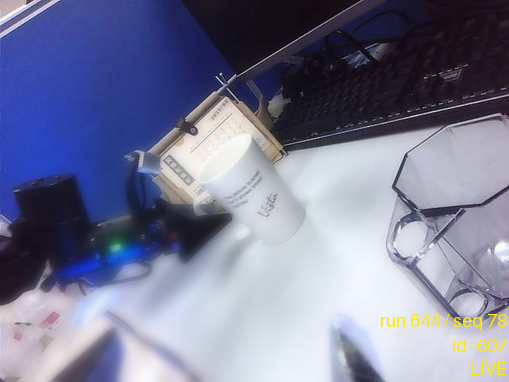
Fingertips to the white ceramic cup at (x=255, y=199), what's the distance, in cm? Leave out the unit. 31.2
